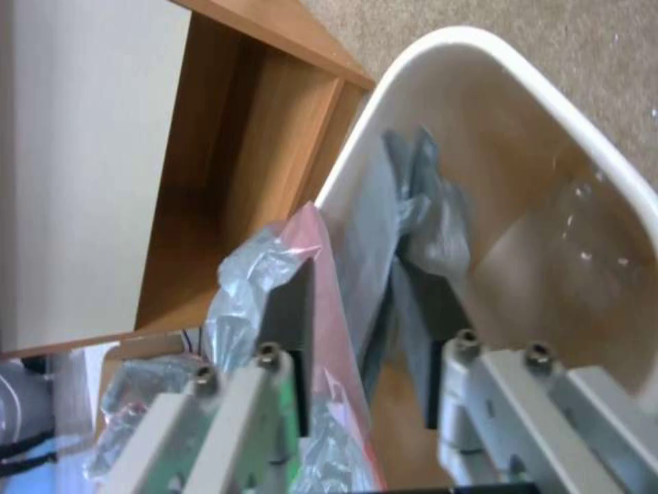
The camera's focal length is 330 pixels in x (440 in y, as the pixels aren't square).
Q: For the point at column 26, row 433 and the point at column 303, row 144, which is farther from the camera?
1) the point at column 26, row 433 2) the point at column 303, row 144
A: 1
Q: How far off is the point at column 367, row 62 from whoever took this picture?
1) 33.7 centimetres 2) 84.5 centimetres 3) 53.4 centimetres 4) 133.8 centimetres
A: 3
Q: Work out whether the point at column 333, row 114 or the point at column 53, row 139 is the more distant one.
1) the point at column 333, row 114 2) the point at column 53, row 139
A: 1
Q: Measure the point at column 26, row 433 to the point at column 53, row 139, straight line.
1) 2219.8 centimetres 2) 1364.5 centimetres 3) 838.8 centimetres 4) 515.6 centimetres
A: 4
